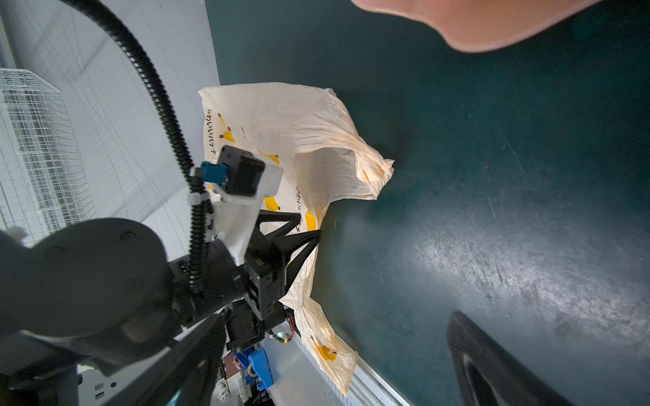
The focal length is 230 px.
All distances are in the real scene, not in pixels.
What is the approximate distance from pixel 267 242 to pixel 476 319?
0.643ft

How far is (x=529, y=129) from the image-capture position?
0.143 meters

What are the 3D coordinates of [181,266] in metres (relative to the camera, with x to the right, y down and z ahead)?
(-0.129, 0.057, 0.193)

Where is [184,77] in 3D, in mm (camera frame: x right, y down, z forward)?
(-412, -305, 629)

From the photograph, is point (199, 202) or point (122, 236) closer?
point (122, 236)

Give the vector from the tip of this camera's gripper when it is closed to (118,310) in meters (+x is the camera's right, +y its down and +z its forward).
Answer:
(-0.118, 0.009, 0.032)

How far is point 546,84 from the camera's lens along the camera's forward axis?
0.134 metres

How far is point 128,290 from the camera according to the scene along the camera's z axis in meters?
0.127

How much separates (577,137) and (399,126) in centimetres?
12.0

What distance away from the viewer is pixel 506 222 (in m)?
0.161

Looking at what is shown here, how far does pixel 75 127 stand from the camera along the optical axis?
51.9 centimetres

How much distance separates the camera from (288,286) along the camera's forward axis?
9.71 inches

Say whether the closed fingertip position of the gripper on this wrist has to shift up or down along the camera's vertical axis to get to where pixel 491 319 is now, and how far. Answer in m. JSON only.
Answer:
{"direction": "down", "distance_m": 0.042}

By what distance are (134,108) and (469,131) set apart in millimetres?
746

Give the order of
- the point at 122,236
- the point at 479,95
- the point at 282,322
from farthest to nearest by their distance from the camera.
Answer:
the point at 282,322 → the point at 479,95 → the point at 122,236

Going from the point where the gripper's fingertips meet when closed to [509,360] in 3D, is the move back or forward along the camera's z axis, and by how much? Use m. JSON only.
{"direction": "back", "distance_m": 0.026}

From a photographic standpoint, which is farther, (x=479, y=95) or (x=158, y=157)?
(x=158, y=157)

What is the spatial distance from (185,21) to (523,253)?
0.851 metres

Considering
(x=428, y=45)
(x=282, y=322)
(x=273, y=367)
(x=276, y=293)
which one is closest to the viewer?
(x=428, y=45)

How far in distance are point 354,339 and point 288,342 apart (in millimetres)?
320

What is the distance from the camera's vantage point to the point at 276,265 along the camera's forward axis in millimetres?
223

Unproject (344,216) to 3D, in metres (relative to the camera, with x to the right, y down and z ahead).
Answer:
(0.016, 0.027, 0.307)

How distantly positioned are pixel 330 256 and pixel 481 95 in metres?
0.267

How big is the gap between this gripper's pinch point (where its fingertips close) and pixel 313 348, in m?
0.305

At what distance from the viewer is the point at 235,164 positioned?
0.176 m

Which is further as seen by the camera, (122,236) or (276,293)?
(276,293)

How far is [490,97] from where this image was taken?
156 millimetres
